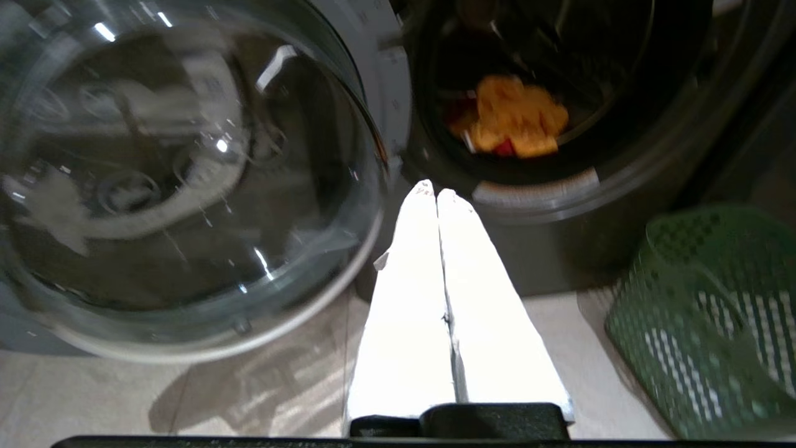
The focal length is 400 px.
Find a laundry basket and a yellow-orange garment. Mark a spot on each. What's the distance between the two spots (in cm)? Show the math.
Laundry basket: at (700, 325), depth ≈ 63.4 cm
Yellow-orange garment: at (520, 114), depth ≈ 80.8 cm
Difference across the image ≈ 45.4 cm
Depth difference = 80.8 - 63.4 = 17.4 cm
Distance = sqrt(difference across the image^2 + depth difference^2) = sqrt(45.4^2 + 17.4^2) = 48.6 cm
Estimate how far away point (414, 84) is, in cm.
59.3
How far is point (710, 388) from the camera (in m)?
0.65
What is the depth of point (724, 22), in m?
0.57
